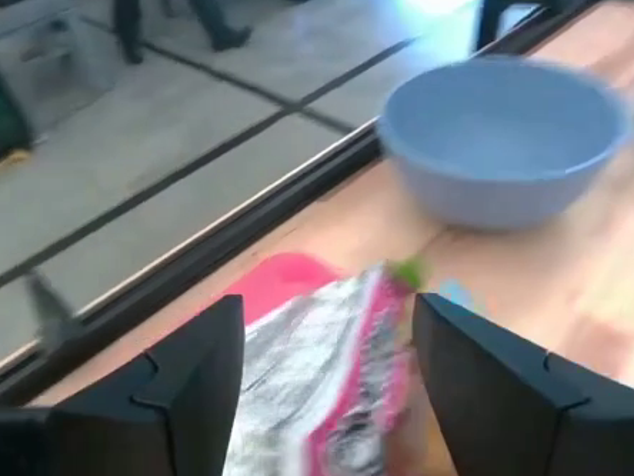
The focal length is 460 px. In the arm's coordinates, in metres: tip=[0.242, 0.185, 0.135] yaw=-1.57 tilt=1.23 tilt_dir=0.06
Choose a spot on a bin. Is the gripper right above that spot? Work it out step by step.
Bin: at (499, 145)
Going straight down, the gripper lands: below the image
Offset right in the image ≈ 0.130 m
Offset up in the image ≈ 0.248 m
Image right, in the arm's axes = (cos(yaw), sin(yaw)) = (cos(-1.57), sin(-1.57)) = (0.001, -1.000)
Image up, in the arm's axes = (-sin(yaw), cos(yaw)) = (1.000, 0.001)
Move = offset right × image right + offset up × image up = 0.130 × (0.001, -1.000) + 0.248 × (1.000, 0.001) = (0.248, -0.130) m
Goal = tip + move = (0.242, 0.185) + (0.248, -0.130) = (0.490, 0.055) m
Distance to move = √(0.248² + (-0.130)²) = 0.280 m
Lined up (within 0.02 m)? 0.280 ≥ 0.02, so no
